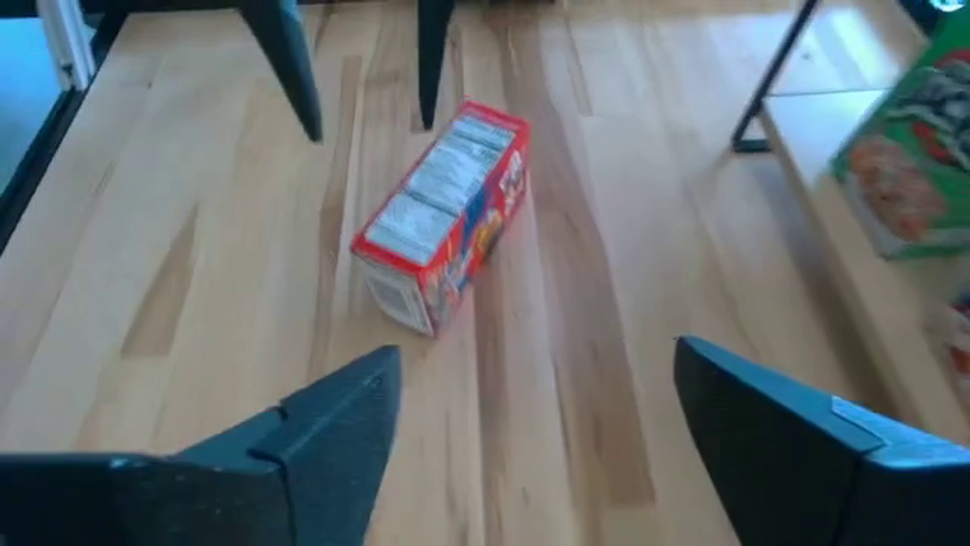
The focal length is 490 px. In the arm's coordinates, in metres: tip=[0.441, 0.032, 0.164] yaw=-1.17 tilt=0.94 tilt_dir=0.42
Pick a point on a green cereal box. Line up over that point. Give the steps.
Green cereal box: at (901, 164)
Where the gripper would land: (523, 492)
Error right in the picture ≈ 0.193 m
Error up in the picture ≈ 0.139 m
Picture right, in the arm's axes = (cos(yaw), sin(yaw)) = (cos(-1.17), sin(-1.17)) = (0.390, -0.921)
Picture up, in the arm's axes = (-sin(yaw), cos(yaw)) = (0.921, 0.390)
Move = error right × picture right + error up × picture up = 0.193 × (0.390, -0.921) + 0.139 × (0.921, 0.390) = (0.203, -0.124) m
Goal = tip + move = (0.441, 0.032) + (0.203, -0.124) = (0.644, -0.092) m
Distance to move = √(0.203² + (-0.124)²) = 0.238 m
Lined up before the move (within 0.02 m)? 0.238 ≥ 0.02, so no
